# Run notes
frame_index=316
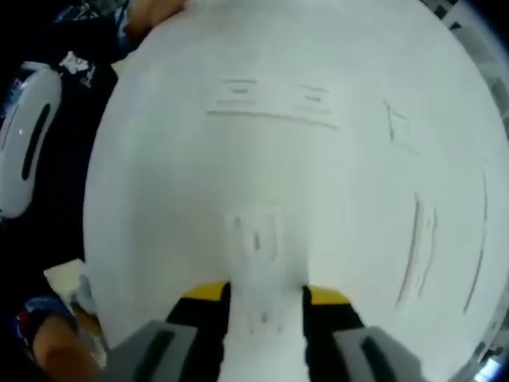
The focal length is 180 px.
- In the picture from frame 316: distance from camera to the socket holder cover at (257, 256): 0.120 m
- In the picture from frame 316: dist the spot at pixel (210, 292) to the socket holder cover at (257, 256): 0.043 m
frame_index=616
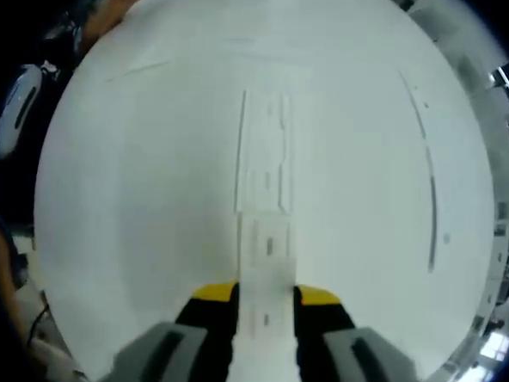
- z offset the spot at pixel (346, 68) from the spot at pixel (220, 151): 0.020 m
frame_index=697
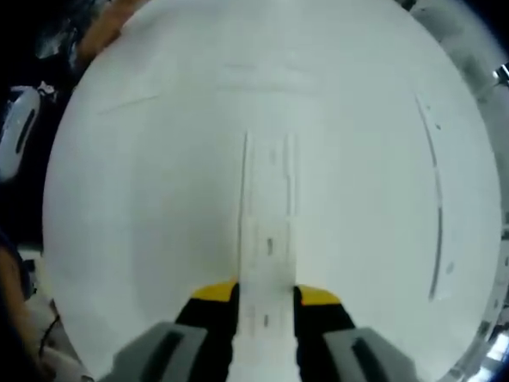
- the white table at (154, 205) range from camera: 0.132 m
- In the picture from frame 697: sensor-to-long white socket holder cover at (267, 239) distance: 0.119 m
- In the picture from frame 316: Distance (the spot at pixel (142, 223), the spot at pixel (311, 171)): 0.140 m
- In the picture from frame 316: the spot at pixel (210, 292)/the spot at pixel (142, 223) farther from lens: the spot at pixel (142, 223)
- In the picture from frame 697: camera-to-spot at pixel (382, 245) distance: 0.125 m
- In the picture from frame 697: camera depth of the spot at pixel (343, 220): 0.129 m
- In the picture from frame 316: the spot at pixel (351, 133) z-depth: 0.125 m
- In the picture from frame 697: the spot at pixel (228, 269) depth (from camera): 0.123 m
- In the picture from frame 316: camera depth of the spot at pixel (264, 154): 0.127 m
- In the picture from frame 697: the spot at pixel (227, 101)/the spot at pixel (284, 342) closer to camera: the spot at pixel (284, 342)
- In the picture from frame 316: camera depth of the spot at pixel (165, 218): 0.127 m
